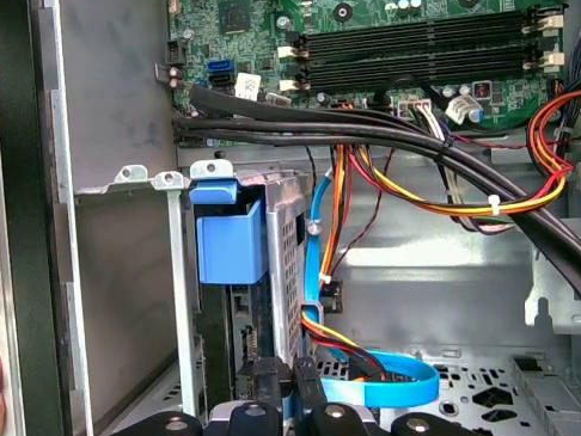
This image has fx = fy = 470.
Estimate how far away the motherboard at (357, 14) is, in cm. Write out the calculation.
True size ≈ 24.0 cm
Opposite edges: (170, 14), (561, 14)
Size in the image = 561 − 170 = 391 px
Depth = focal length × true size / size in the image = 470 × 24.0 / 391 = 28.8 cm
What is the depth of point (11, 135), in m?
0.184
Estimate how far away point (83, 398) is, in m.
0.190
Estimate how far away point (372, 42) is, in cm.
29.4
